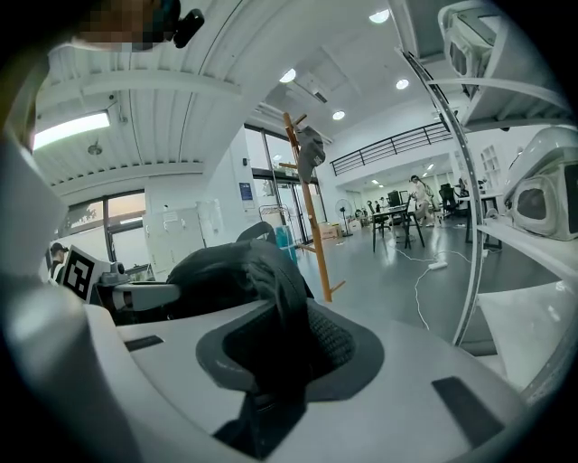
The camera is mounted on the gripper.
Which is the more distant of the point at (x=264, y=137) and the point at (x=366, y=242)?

The point at (x=264, y=137).

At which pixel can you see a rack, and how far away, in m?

(x=312, y=217), 0.58m

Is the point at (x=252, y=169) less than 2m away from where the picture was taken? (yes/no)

No.

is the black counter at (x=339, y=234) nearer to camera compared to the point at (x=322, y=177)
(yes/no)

Not in this picture.

